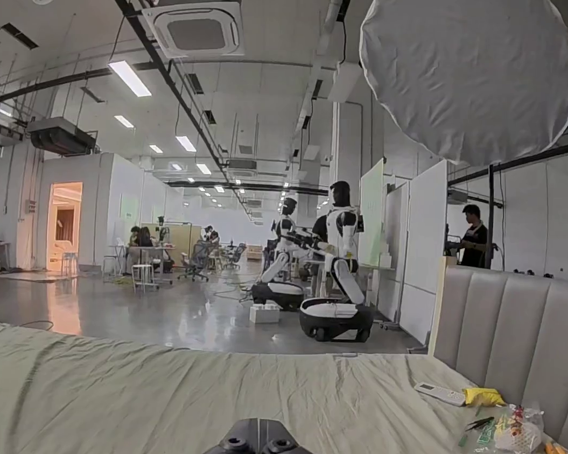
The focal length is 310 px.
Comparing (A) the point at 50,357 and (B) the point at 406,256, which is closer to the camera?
(A) the point at 50,357

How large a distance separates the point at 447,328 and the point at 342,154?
5738 mm

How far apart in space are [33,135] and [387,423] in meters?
8.092

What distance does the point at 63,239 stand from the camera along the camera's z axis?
6.227 meters

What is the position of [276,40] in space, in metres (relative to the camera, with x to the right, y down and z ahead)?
(-0.080, -3.705, 5.397)

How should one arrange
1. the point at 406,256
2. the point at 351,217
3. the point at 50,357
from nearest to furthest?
1. the point at 50,357
2. the point at 351,217
3. the point at 406,256

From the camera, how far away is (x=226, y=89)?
23.287ft

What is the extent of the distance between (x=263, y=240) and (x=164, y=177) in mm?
3190

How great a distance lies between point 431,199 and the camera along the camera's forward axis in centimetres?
279.7

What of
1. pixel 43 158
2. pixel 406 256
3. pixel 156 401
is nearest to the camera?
pixel 156 401

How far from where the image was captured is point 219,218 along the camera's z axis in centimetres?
756.7

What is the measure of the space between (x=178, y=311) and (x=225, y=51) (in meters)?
3.388

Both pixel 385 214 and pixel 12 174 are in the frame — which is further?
pixel 12 174

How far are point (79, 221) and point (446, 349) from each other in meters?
7.618

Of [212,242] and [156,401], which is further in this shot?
[212,242]

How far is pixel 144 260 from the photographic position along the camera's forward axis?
18.888 feet

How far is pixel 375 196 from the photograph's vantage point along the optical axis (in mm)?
4106

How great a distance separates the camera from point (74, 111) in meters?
6.185

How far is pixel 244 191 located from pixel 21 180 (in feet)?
18.558

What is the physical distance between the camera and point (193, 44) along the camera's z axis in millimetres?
3281

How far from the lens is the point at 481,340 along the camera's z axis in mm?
749

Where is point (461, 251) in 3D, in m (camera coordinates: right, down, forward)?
(2.416, 0.229, 3.752)

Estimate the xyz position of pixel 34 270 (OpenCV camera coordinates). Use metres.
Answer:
(-5.968, 0.739, 5.681)
